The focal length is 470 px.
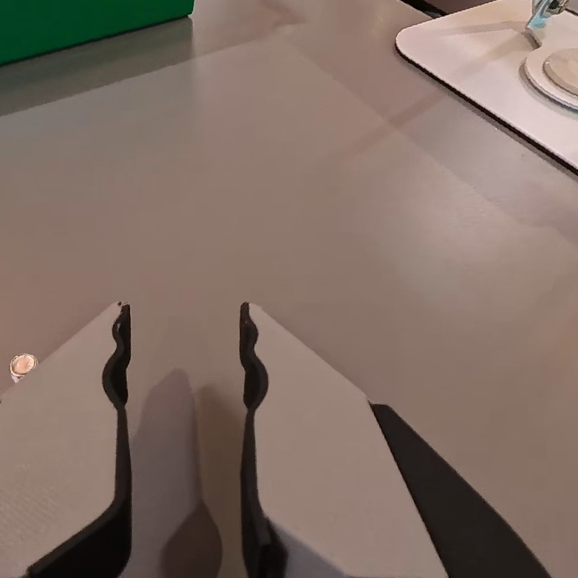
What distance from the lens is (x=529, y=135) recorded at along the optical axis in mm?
340

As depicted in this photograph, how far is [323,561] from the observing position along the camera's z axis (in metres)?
0.063

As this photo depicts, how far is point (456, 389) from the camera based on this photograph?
21.1 centimetres

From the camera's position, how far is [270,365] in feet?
0.344

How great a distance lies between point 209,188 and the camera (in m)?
0.259

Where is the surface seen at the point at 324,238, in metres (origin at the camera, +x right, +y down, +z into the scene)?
(0.014, -0.023, 0.253)

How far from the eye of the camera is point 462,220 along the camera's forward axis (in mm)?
282

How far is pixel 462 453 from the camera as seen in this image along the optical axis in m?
0.193

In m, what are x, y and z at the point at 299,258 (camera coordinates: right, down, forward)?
(0.002, -0.013, 0.240)

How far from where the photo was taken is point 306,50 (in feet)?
1.215

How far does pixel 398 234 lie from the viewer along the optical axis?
10.45 inches
